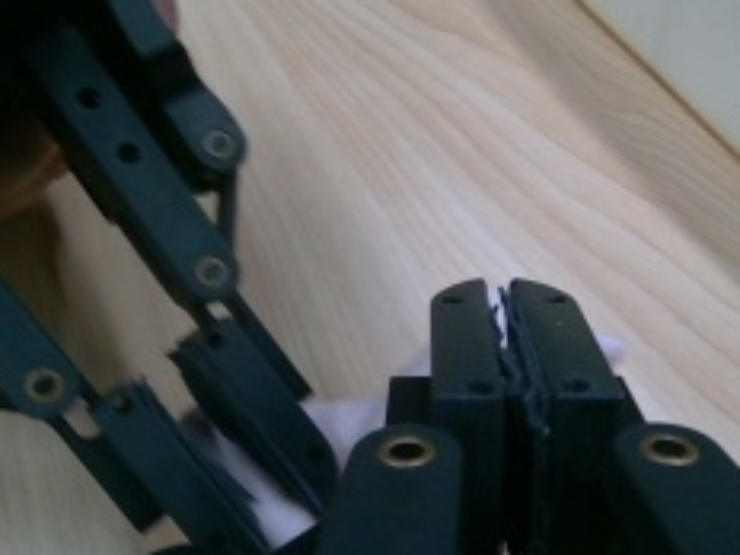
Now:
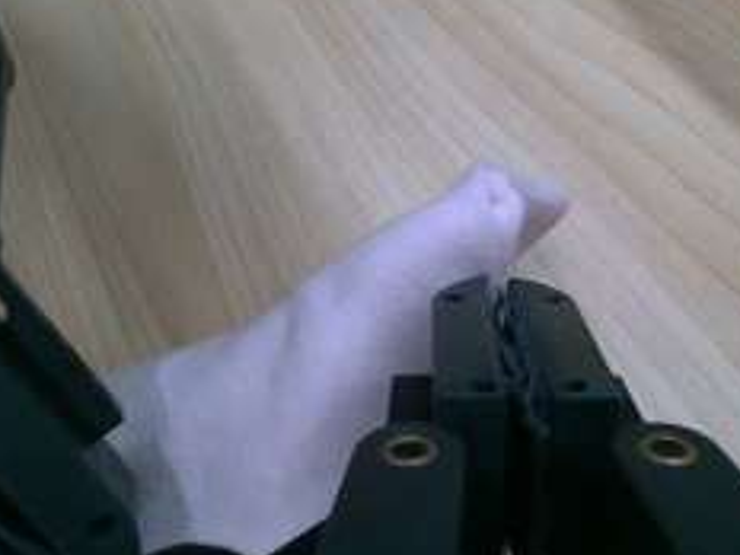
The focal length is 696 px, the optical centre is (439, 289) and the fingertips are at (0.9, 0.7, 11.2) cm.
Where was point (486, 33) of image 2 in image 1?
[514, 189]
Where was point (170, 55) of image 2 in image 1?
[261, 211]
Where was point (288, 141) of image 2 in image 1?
[356, 283]
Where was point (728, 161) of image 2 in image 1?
[715, 297]
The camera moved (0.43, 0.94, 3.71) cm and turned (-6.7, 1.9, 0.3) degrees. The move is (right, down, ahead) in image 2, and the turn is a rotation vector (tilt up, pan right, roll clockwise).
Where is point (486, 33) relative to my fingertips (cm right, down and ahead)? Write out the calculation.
Match in image 1: (514, 189)
Lens distortion: small
Without the rotation = (514, 189) rotated by (6.7, -1.9, -0.3) degrees = (491, 104)
Shift in y = 104 - 33 = 71 px
Pixels from centre = 104 - 289 = -185 px
Depth = (focal length * move down - pixels from centre * move ahead) / shift = (696 * 0.94 - (-185) * 3.71) / 71 = (654.24 - (-686.35)) / 71 = 1340.59 / 71 = 18.9 cm
Right of the camera = (x - centre x) * depth / focal length = (486 - 439) * 18.9 / 696 = 1.3 cm
Down from the camera = (y - centre y) * depth / focal length = (33 - 289) * 18.9 / 696 = -7.0 cm
From the fingertips = (right, down, depth) - fingertips = (1.3, -7.0, 18.9) - (0.9, 0.7, 11.2) = (0.4, -7.7, 7.7) cm
Is that point where the fingertips would close? no
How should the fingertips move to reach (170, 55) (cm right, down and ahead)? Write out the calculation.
Match in image 1: (261, 211)
Lens distortion: small
Without the rotation = (261, 211) rotated by (6.7, -1.9, -0.3) degrees = (232, 127)
Shift in y = 127 - 55 = 72 px
Pixels from centre = 127 - 289 = -162 px
Depth = (focal length * move down - pixels from centre * move ahead) / shift = (696 * 0.94 - (-162) * 3.71) / 72 = (654.24 - (-601.02)) / 72 = 1255.26 / 72 = 17.4 cm
Right of the camera = (x - centre x) * depth / focal length = (170 - 439) * 17.4 / 696 = -6.7 cm
Down from the camera = (y - centre y) * depth / focal length = (55 - 289) * 17.4 / 696 = -5.8 cm
From the fingertips = (right, down, depth) - fingertips = (-6.7, -5.8, 17.4) - (0.9, 0.7, 11.2) = (-7.6, -6.5, 6.2) cm
Is that point where the fingertips would close? no
